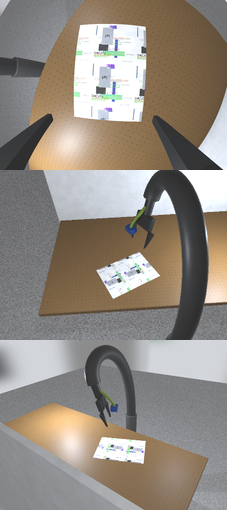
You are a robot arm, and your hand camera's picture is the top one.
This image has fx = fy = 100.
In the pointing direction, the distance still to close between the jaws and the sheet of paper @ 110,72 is 0.207 meters.
